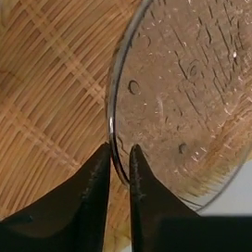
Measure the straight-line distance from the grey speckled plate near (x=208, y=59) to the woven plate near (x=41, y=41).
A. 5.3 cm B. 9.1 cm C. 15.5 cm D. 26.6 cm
B
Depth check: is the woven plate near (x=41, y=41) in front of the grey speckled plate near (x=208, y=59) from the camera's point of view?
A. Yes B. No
A
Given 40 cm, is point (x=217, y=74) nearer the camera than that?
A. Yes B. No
A
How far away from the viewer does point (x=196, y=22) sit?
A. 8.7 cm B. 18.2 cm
B
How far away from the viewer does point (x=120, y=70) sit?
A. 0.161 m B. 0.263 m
A
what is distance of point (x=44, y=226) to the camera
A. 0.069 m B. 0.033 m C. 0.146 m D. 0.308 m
A
